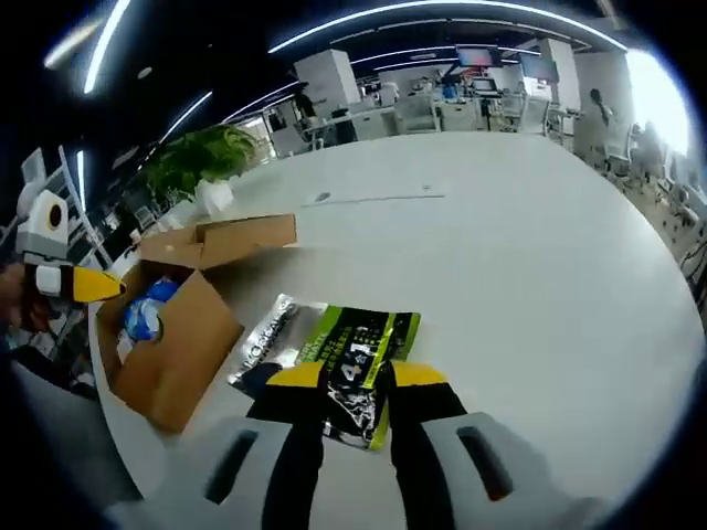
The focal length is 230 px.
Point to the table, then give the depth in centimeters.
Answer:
[530, 243], 21.9 centimeters

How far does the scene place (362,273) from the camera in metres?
0.26

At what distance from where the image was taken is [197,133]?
20.25 inches

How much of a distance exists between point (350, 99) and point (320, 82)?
33.28 inches

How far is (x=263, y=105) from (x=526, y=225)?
6.50 m

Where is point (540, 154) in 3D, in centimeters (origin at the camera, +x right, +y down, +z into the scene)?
(51.3, -29.6, 43.4)

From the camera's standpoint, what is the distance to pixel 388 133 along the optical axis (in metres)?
2.73

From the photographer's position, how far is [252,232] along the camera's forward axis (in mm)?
238

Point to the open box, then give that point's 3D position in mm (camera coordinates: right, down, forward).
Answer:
[182,320], at (-155, 54, 164)

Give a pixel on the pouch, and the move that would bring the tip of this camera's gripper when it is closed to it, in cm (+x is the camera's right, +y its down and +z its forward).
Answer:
[351, 370], offset (-1.3, 3.0, 4.1)

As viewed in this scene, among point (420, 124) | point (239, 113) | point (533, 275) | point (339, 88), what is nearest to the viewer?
point (533, 275)

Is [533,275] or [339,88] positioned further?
[339,88]

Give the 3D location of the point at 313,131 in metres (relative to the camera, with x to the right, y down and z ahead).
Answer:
(-0.662, -2.098, 3.313)

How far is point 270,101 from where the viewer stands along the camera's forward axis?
461.5 cm

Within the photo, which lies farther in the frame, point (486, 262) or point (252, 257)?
point (252, 257)

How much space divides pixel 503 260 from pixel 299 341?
0.736 feet

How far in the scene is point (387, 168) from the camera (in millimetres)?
526

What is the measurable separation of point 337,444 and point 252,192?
30.47 inches

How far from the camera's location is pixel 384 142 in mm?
780

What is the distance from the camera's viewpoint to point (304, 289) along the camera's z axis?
263 millimetres
